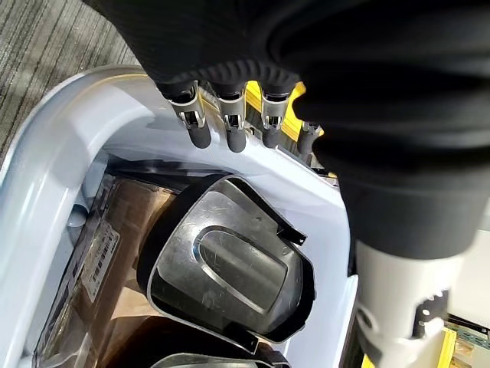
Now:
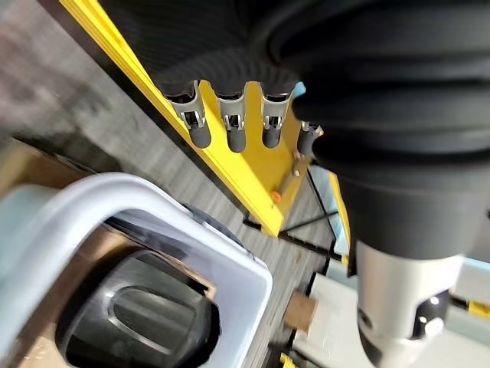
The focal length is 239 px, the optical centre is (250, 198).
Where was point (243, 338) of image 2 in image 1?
[345, 300]
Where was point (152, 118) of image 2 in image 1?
hidden
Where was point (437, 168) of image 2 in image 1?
on the gripper
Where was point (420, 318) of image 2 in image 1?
on the gripper
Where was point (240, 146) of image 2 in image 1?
moved
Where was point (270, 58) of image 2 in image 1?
on the gripper
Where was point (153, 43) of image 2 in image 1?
on the gripper
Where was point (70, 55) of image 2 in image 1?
[78, 12]
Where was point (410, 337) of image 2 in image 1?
on the gripper
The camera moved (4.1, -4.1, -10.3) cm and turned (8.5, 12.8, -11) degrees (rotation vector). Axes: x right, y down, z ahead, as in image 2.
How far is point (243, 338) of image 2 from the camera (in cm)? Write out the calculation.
In image 1: (345, 300)
Lens distortion: small
Corrected for the turn = (345, 300) rotated by (-8.5, -12.8, 11) degrees = (268, 350)
Shift in x = 268 - 243 = 25 px
Pixels from centre = 268 - 250 = 18 px
Depth = (focal length × move right - pixels from centre × move ahead) / shift = (239 × 4.1 - 18 × (-10.3)) / 25 = (979.9 - (-185.4)) / 25 = 1165.3 / 25 = 46.6 cm
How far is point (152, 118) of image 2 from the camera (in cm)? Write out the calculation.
In image 1: hidden, so can't triangulate
Estimated depth ≈ 72.8 cm
